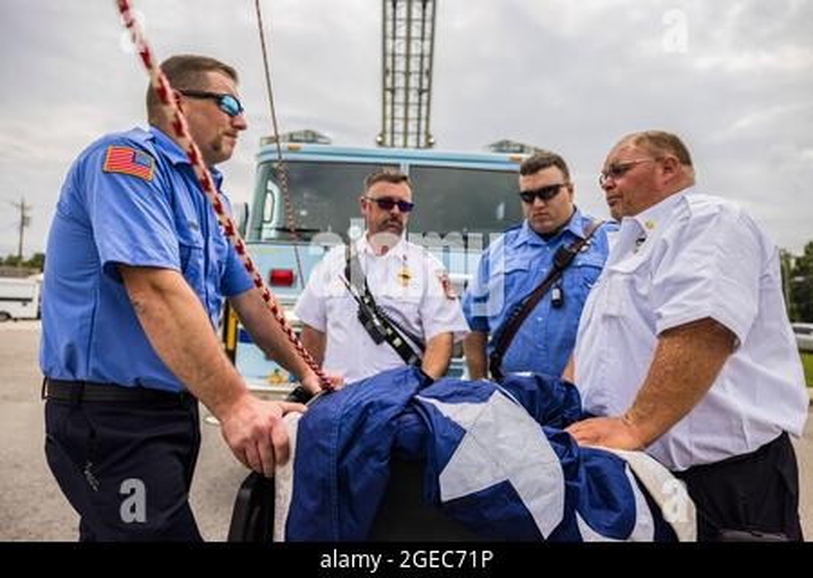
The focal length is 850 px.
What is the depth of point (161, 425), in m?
1.891
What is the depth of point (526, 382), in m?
1.833
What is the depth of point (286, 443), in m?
1.516
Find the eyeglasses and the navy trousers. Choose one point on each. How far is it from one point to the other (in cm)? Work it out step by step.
Eyeglasses: pixel (219, 98), depth ≈ 196.7 cm
Navy trousers: pixel (127, 465), depth ≈ 182.5 cm
Offset across the image ≈ 83.4 cm
Depth offset = 196.7 - 182.5 = 14.2 cm
Total distance = √(offset across the image² + depth offset²) = √(83.4² + 14.2²) = 84.6 cm
